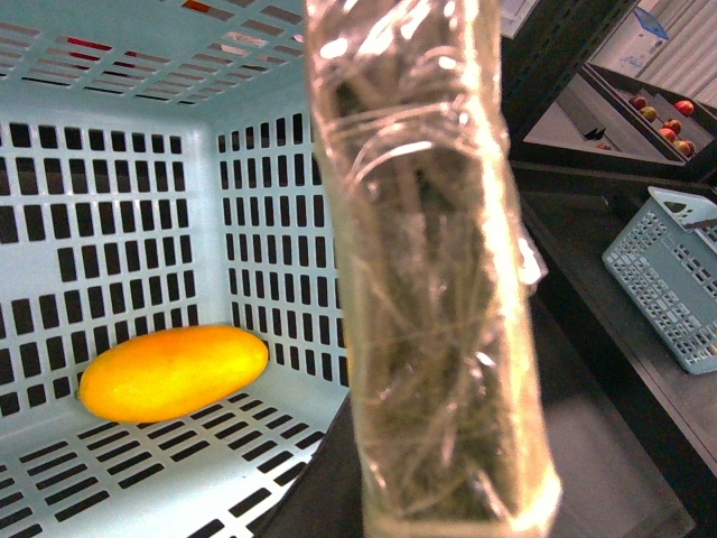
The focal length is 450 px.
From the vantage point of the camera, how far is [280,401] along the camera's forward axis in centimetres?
30.4

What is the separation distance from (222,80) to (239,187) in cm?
8.2

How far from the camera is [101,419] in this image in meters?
0.292

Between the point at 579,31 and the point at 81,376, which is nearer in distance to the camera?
the point at 81,376

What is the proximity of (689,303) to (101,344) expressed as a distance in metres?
1.032

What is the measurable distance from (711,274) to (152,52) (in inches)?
39.94

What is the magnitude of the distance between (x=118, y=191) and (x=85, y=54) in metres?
0.083

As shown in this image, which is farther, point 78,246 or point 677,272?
point 677,272

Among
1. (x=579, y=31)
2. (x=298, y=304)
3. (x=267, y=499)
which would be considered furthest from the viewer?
(x=579, y=31)

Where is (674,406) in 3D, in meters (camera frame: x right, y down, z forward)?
(0.525, 0.218, 0.734)

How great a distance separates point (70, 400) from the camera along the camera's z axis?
288mm

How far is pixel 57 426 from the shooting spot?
11.01 inches

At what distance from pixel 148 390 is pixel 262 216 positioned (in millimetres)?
135

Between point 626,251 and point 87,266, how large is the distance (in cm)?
105.1

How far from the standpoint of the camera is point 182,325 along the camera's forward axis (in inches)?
13.02

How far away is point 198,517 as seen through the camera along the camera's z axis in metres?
0.221

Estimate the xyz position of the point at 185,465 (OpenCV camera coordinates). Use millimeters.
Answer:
(-99, 109, 254)

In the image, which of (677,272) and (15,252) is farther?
(677,272)

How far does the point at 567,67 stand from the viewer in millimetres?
876

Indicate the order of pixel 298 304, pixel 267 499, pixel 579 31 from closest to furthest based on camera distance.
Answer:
pixel 267 499 → pixel 298 304 → pixel 579 31

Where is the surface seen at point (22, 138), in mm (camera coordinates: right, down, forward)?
(-197, -80, 260)

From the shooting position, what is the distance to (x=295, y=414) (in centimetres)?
29.3

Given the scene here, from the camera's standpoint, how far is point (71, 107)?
257mm
